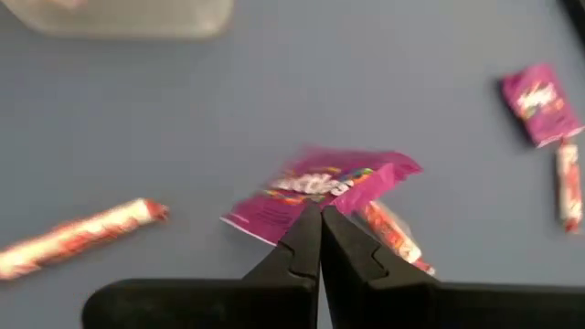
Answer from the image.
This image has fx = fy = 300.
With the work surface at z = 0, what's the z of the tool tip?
69 millimeters

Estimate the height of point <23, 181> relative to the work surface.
0 millimeters

